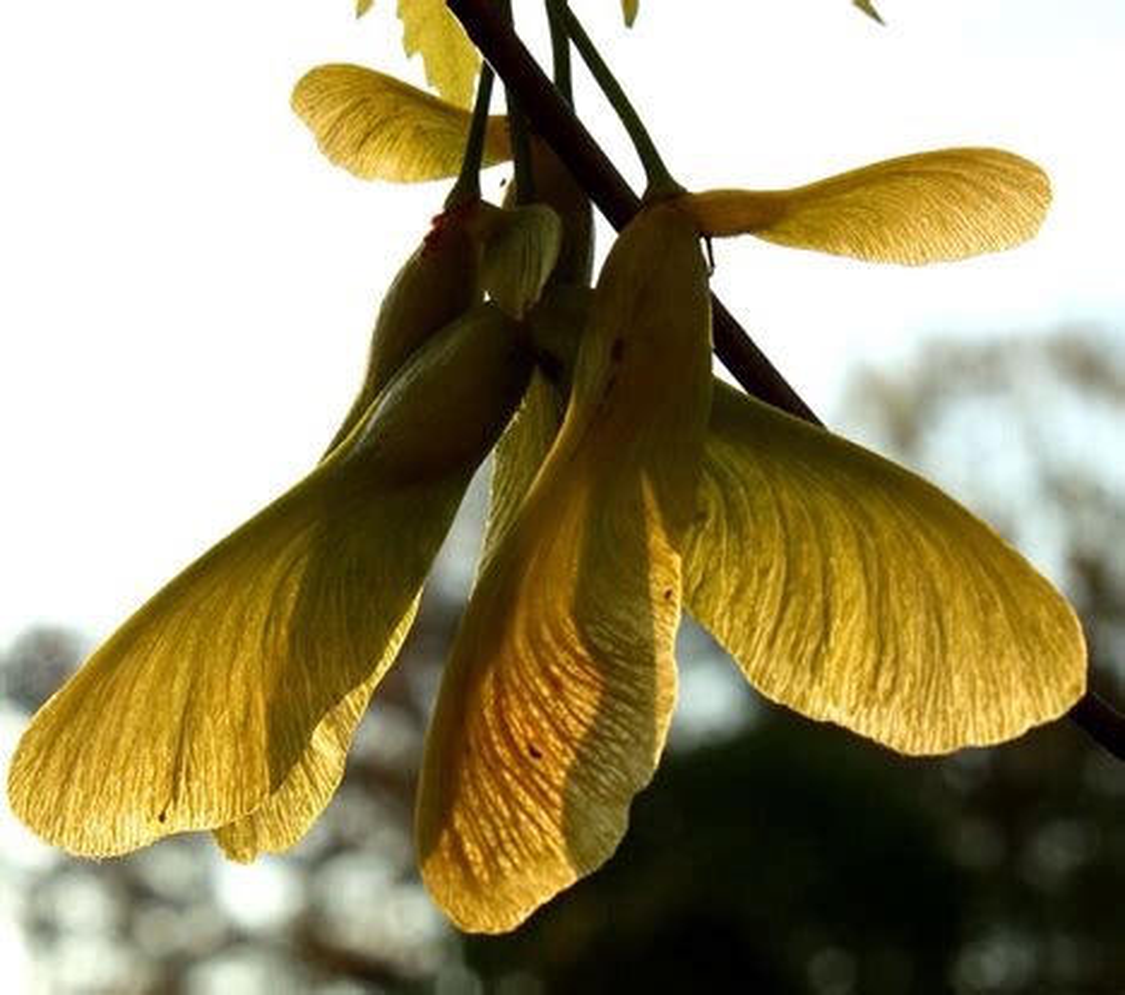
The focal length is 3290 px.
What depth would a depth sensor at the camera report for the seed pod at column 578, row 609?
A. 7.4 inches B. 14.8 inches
A
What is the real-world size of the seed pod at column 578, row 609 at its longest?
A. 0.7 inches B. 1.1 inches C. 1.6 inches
C
